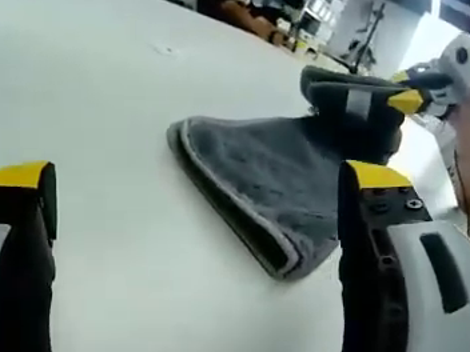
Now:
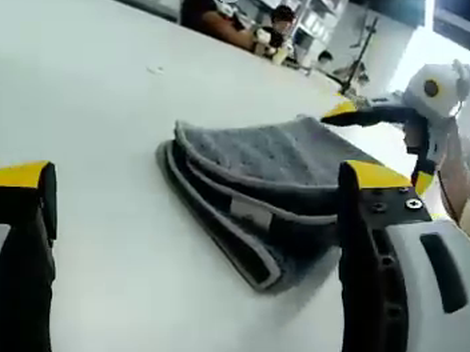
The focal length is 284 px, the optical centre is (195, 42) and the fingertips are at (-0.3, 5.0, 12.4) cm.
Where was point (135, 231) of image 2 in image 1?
[146, 220]
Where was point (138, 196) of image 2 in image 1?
[147, 186]
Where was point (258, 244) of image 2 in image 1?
[276, 230]
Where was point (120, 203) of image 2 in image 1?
[130, 191]
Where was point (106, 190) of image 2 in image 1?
[115, 177]
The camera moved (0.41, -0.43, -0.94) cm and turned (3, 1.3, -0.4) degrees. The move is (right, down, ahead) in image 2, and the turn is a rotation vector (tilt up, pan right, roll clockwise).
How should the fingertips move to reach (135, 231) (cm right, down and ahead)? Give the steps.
In image 1: (146, 220)
Lens distortion: too large to triangulate
Estimated depth ≈ 13.7 cm
Right of the camera ≈ -3.5 cm
Down from the camera ≈ 11.1 cm
Offset = (right, down, depth) - fingertips = (-3.5, 11.1, 13.7) - (-0.3, 5.0, 12.4) = (-3.2, 6.1, 1.3) cm
Between the fingers? no
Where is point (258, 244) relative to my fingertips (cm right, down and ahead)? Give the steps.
In image 1: (276, 230)
Lens distortion: too large to triangulate
Estimated depth ≈ 13.4 cm
Right of the camera ≈ 3.7 cm
Down from the camera ≈ 12.0 cm
Offset = (right, down, depth) - fingertips = (3.7, 12.0, 13.4) - (-0.3, 5.0, 12.4) = (4.0, 7.0, 1.0) cm
Between the fingers? no
